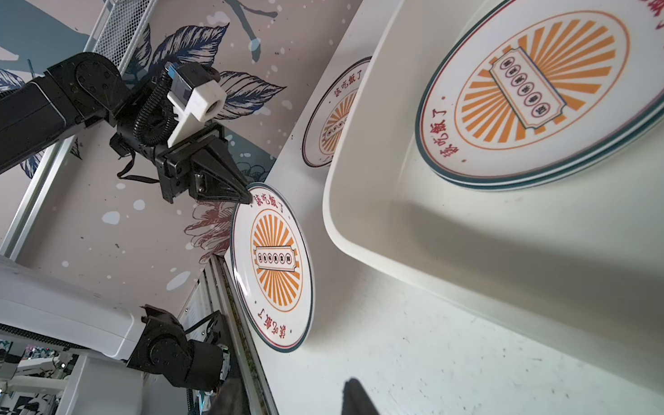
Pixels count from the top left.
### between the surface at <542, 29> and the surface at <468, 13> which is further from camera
The surface at <468, 13>

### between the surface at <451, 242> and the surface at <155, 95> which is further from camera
The surface at <155, 95>

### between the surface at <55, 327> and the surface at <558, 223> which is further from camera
The surface at <55, 327>

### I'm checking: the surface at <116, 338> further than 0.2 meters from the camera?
Yep

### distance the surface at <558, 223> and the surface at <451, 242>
~0.071 meters

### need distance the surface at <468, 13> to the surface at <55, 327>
~0.561 meters

